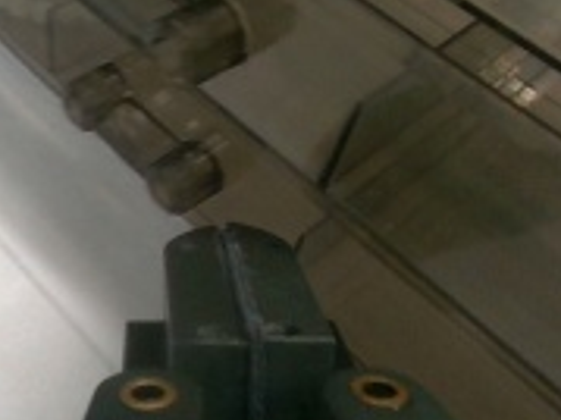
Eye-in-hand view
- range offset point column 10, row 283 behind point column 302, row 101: 25 millimeters
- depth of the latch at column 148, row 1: 99 millimeters
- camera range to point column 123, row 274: 127 millimeters
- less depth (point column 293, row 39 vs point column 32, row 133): point column 293, row 39
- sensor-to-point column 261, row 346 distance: 73 millimeters
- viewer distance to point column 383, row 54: 84 millimeters
